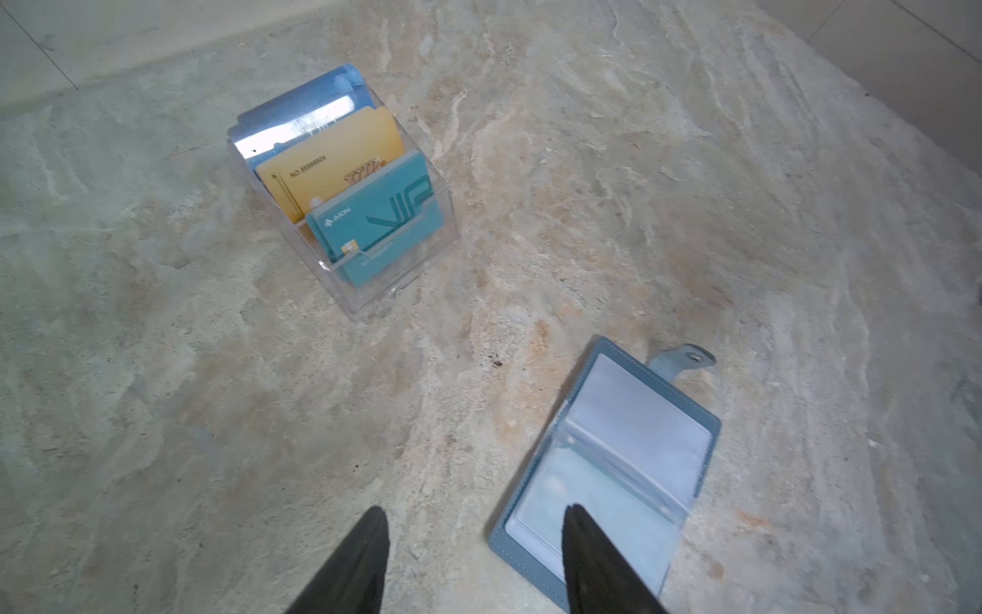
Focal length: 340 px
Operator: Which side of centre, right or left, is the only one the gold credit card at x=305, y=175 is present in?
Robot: Left
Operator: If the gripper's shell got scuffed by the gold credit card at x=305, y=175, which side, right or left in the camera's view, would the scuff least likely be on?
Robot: Right
